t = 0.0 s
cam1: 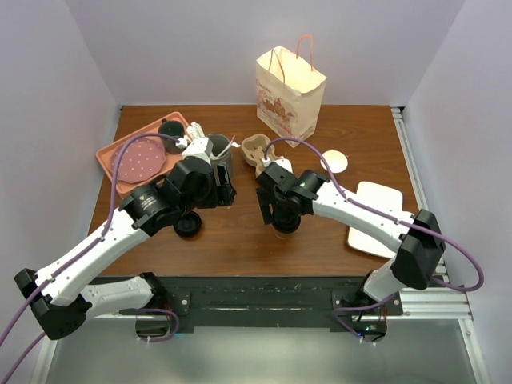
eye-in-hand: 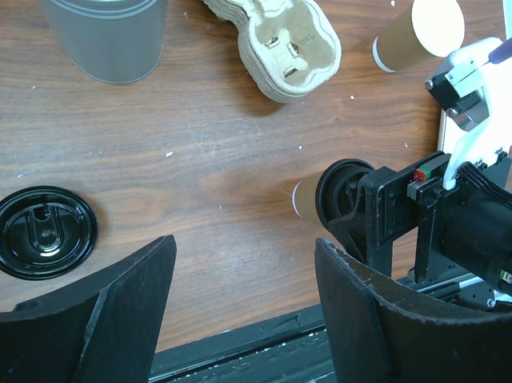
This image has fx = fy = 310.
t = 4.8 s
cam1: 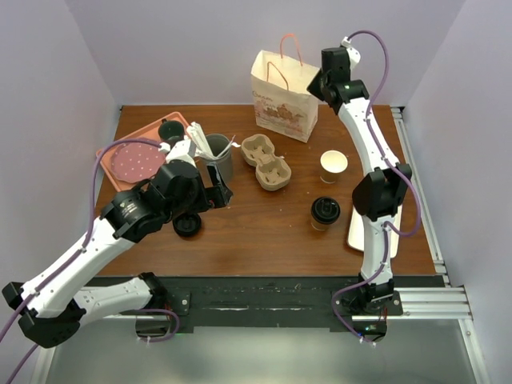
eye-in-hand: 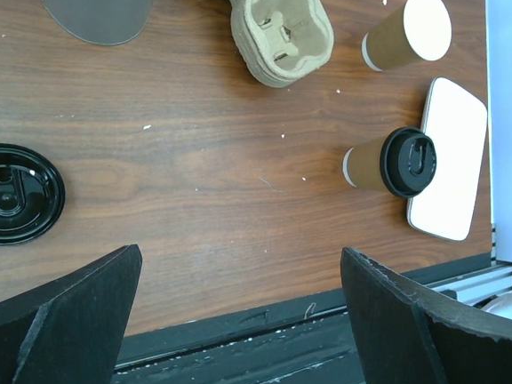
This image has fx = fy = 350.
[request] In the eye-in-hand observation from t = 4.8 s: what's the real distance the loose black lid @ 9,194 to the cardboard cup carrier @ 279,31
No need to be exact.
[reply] 34cm
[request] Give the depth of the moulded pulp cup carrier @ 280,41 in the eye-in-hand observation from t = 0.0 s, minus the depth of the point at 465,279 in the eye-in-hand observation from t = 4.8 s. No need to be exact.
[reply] -24cm
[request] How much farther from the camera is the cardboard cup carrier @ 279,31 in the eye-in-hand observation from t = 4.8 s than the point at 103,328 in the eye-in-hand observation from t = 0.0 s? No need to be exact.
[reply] 35cm
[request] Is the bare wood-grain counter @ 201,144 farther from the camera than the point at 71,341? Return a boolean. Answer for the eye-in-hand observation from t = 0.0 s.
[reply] True
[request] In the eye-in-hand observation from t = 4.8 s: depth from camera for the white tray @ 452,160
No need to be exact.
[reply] 57cm
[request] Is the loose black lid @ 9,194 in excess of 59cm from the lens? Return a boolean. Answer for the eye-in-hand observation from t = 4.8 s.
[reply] False
